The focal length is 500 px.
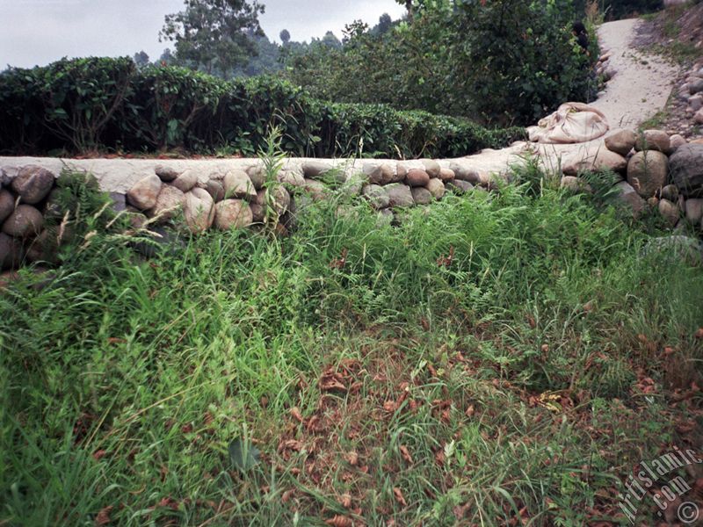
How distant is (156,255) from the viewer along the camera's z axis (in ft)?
10.9

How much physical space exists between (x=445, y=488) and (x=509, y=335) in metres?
1.33

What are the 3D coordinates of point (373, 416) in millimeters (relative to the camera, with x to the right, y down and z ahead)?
(110, 784, 2531)

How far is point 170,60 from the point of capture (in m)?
18.2

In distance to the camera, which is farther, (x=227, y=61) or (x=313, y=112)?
(x=227, y=61)

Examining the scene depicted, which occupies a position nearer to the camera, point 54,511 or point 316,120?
point 54,511

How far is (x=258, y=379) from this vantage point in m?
2.63

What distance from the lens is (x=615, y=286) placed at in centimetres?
354

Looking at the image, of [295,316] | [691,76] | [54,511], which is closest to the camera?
[54,511]

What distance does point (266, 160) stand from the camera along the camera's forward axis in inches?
157

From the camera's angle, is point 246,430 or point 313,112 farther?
point 313,112

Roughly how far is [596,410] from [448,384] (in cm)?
77

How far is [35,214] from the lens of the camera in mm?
3068

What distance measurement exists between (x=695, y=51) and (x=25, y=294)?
10.0 m

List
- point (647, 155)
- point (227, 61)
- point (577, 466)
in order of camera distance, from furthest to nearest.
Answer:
point (227, 61)
point (647, 155)
point (577, 466)

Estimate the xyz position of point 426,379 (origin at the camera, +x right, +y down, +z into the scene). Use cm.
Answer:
(43, 66, 282)

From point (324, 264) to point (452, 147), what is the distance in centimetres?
464

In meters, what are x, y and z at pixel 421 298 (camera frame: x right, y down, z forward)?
(0.47, 0.23, 3.35)

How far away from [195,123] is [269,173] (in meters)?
1.85

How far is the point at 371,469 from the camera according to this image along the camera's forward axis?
2.30 meters

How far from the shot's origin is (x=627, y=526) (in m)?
2.02

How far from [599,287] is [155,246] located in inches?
121

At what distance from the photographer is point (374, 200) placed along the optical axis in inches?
167
